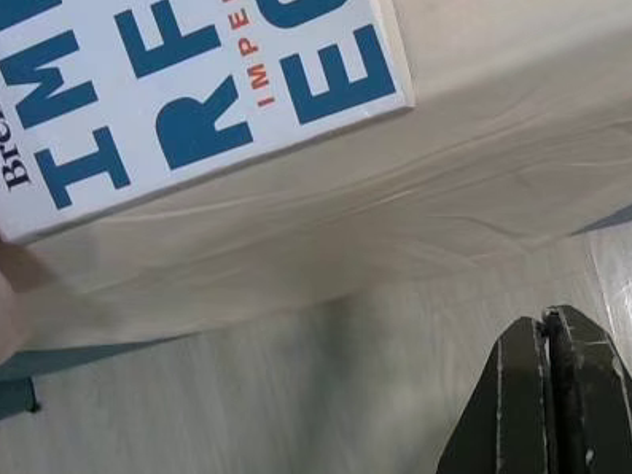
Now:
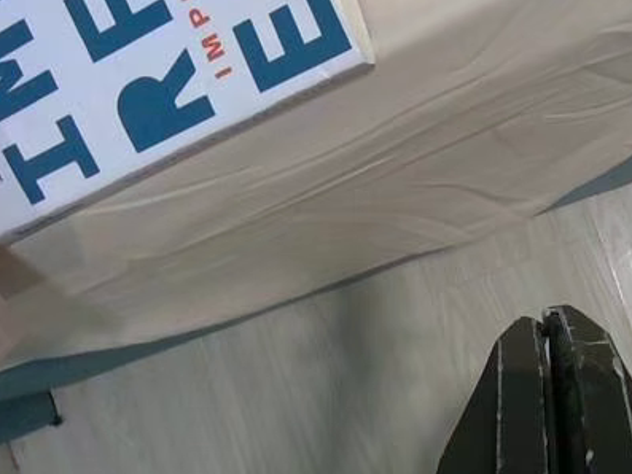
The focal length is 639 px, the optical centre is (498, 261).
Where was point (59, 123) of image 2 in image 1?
[95, 133]
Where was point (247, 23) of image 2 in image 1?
[295, 57]
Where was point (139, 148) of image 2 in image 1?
[173, 165]
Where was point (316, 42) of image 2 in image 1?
[361, 82]
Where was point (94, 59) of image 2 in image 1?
[138, 75]
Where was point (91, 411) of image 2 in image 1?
[71, 401]
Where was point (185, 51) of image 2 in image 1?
[230, 77]
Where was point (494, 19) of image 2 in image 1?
[533, 75]
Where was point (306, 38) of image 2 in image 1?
[352, 78]
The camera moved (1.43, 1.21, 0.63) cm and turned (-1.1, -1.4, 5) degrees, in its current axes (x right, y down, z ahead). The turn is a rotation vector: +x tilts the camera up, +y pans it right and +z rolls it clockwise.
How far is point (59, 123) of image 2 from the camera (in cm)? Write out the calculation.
Match in image 1: (95, 133)
Lens distortion: small
Corrected for the turn = (95, 133) rotated by (1.1, 1.4, -5) degrees = (105, 157)
Shift in x = 105 - 59 = 46 px
Pixels from centre = 105 - 498 = -393 px
Depth = (focal length * move right - pixels from centre * move ahead) / shift = (639 * 1.43 - (-393) * 0.63) / 46 = (913.77 - (-247.59)) / 46 = 1161.36 / 46 = 25.2 cm
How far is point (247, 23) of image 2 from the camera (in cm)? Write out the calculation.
Match in image 1: (295, 57)
Lens distortion: small
Corrected for the turn = (295, 57) rotated by (1.1, 1.4, -5) degrees = (293, 63)
Shift in x = 293 - 247 = 46 px
Pixels from centre = 293 - 498 = -205 px
Depth = (focal length * move right - pixels from centre * move ahead) / shift = (639 * 1.43 - (-205) * 0.63) / 46 = (913.77 - (-129.15)) / 46 = 1042.92 / 46 = 22.7 cm
